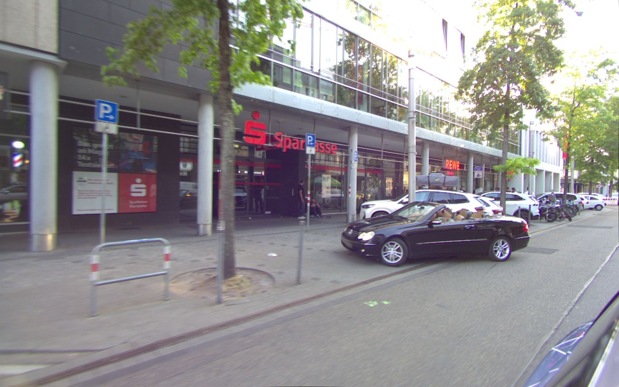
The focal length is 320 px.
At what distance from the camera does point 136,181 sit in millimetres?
10690

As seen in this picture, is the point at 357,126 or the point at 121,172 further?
the point at 357,126

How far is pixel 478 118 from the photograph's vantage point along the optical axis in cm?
1535

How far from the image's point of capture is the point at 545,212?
17889 mm

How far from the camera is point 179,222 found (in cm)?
1188

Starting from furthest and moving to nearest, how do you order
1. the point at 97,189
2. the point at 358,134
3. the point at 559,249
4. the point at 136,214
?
the point at 358,134 → the point at 136,214 → the point at 97,189 → the point at 559,249

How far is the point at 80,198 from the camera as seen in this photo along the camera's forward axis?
380 inches

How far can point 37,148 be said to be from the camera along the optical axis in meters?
6.68

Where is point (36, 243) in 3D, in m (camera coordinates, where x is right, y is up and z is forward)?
(-5.60, -1.07, 6.67)

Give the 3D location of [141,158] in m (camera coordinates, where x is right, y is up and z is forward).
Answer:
(-5.50, 1.01, 10.76)

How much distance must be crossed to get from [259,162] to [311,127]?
332 cm

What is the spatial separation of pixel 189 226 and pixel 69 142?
4.20 m

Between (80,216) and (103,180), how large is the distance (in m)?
1.21

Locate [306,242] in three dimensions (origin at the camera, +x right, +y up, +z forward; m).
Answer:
(0.03, -1.38, 8.81)

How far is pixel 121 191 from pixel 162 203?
134cm

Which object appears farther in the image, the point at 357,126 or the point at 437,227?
the point at 357,126

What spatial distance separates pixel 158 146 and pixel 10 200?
4167 mm

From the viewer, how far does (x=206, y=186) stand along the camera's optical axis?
13.5 metres

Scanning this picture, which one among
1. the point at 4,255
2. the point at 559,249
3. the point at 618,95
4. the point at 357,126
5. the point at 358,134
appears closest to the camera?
the point at 4,255

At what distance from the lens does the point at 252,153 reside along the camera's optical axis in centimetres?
1575

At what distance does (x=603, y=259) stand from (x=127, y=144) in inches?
522

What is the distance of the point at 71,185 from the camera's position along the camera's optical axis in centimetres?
949

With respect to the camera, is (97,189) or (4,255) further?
(97,189)
